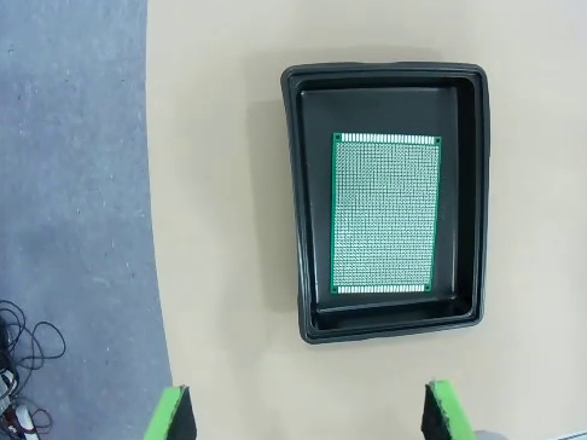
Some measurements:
In real life, the green board near (384,174) is about 11.9 cm long.
From where the picture was taken, the black tray near (437,99) is about 29.0 cm away.
The distance between the camera and the green board near (384,174) comes out to 30.6 cm.
